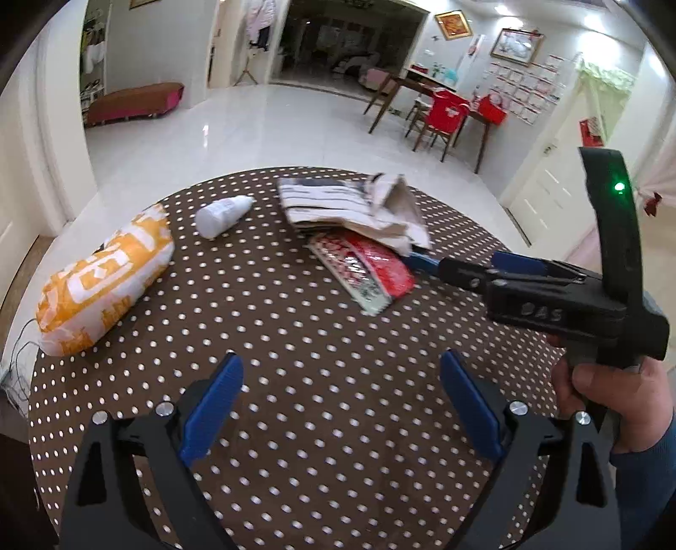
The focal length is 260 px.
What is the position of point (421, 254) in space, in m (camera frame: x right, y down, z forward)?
(0.072, -0.026, 0.228)

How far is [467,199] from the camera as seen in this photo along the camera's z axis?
2.26m

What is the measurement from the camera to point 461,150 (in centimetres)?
321.9

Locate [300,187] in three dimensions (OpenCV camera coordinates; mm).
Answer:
(-42, -98, 252)

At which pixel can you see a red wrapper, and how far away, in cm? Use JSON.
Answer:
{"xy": [363, 271], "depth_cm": 20.7}

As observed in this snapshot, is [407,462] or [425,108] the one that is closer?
[407,462]

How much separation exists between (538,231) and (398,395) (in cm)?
277.2

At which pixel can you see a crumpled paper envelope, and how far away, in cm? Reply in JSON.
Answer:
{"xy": [351, 207], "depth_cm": 22.9}

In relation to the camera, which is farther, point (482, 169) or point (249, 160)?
point (482, 169)

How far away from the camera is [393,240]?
0.22 m

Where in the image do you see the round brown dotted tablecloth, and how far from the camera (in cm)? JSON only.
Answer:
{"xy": [296, 339], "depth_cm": 16.8}

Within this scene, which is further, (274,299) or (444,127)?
(444,127)

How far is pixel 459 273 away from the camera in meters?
0.17

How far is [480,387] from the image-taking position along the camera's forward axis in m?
0.08

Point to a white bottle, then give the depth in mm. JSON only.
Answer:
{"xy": [222, 215], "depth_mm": 187}

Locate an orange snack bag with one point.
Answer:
[106,279]

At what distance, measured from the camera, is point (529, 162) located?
6.664ft

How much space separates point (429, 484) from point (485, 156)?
3627 millimetres

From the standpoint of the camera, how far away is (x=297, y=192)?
0.24 metres

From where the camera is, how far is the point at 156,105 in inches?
70.52

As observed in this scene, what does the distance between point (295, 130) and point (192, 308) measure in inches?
99.47

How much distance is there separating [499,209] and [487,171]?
66.2cm

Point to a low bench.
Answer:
[131,102]
